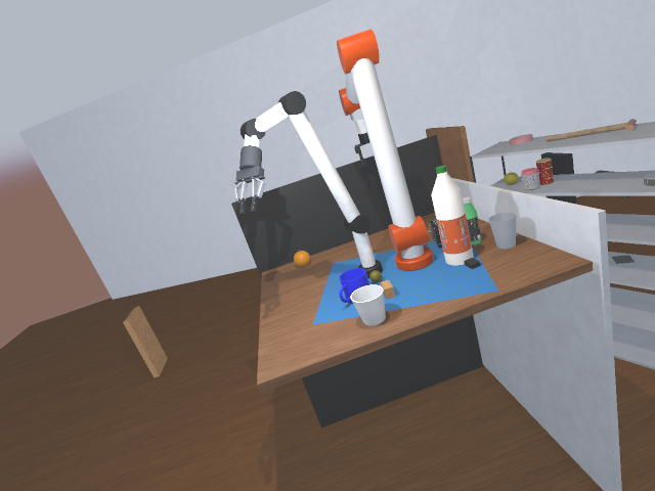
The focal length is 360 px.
Q1. Would you say the bottle seen at (451,219) sits under 80 cm away from the camera? Answer yes or no.
A1. No

Q2. What's the z-distance of the cup seen at (504,229) from the camera, in centimetres?
A2. The depth is 112.9 cm.

Q3. What's the camera's distance to the spot at (357,108), in centimetres?
A3. Estimated at 138.4 cm.

Q4. What is the distance between the camera and the mug seen at (352,284), in centimetres?
A4. The mug seen at (352,284) sits about 110.0 cm away.

Q5. How long would a straight line from the spot at (325,367) to the bottle seen at (451,219) be, in centimetres?
A5. 57.4 cm

Q6. How far back from the lens is the spot at (404,186), in centimetres?
A6. Close to 117.6 cm.

Q7. How far is the spot at (418,346) from me, looking through this camera, in centimetres?
A7. 189.6 cm or so.

